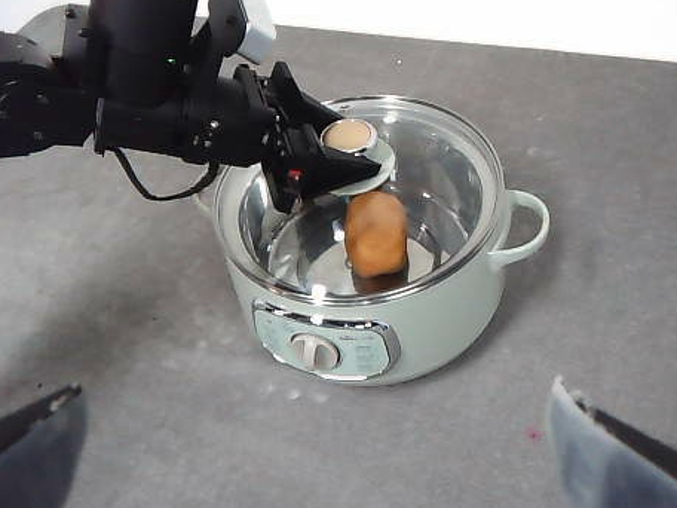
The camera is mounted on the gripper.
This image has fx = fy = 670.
1. What's the depth of the orange-brown potato at (376, 236) in this frame in mm? Format: JSON
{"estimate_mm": 564}
2. Work out whether the pot at (440, 323) or the point at (189, 226) is the more distant one. Format: JSON
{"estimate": "point at (189, 226)"}
3. I'd like the distance from the camera to the lid at (446, 167). (Unit: mm) Format: JSON
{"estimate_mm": 592}
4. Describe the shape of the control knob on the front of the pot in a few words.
Round, with a raised grip bar
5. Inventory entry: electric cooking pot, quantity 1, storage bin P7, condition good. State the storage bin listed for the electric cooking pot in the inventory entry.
The electric cooking pot is listed in storage bin P7.
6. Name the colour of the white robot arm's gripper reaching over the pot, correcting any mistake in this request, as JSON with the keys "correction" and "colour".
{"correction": "The robot arm over the pot is not white.", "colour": "black"}
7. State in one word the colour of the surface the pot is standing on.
Grey
